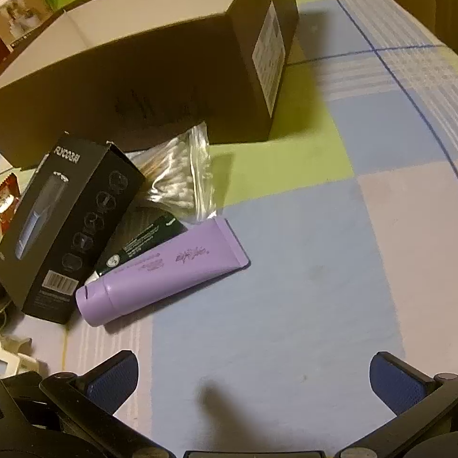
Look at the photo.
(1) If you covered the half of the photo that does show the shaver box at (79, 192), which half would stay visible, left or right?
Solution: Right.
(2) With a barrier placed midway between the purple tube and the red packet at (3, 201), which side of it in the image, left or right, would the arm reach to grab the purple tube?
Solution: Right.
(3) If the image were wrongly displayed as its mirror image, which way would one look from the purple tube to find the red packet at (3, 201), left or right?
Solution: Right.
